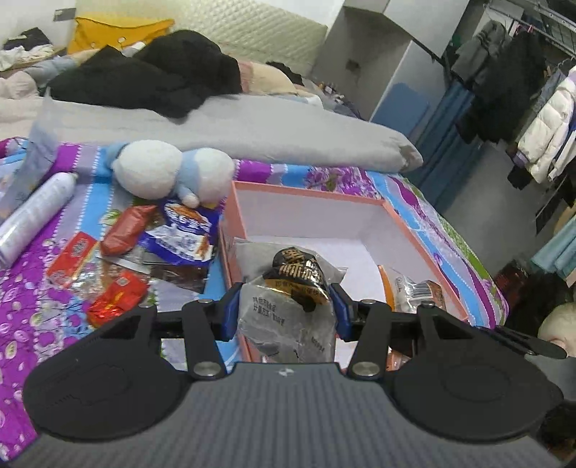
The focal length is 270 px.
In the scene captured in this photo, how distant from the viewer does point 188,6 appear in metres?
1.183

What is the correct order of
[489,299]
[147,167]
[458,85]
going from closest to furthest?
[147,167] < [489,299] < [458,85]

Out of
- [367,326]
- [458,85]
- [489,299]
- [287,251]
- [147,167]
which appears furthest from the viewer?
[458,85]

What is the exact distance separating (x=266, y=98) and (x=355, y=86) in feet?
4.682

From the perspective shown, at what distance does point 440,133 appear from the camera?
2.120 meters

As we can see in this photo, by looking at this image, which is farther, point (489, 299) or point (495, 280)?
point (495, 280)

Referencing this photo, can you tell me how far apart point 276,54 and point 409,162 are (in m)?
1.264

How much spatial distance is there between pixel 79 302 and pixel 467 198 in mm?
2651

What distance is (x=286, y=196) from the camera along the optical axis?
1.509 feet

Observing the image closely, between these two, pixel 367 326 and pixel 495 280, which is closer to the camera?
pixel 367 326

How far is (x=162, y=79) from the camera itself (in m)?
0.632

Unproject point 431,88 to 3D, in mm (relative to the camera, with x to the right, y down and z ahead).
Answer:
(1225, -1191, 1858)

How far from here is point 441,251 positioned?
72.7cm

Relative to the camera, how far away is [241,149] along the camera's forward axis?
2.037ft

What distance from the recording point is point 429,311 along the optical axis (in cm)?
9.1

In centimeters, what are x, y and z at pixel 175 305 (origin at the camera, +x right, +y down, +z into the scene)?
(-15.8, 11.0, 34.3)

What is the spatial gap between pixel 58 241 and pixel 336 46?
219.8 centimetres

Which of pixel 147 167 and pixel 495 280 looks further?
pixel 495 280

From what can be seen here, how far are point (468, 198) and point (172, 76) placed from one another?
2437mm

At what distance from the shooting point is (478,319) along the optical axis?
0.544 m

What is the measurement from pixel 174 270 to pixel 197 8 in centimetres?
172.7

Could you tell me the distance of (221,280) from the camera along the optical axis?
0.401m

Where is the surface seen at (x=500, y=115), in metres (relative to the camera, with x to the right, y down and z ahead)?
(1.186, -0.624, 1.056)
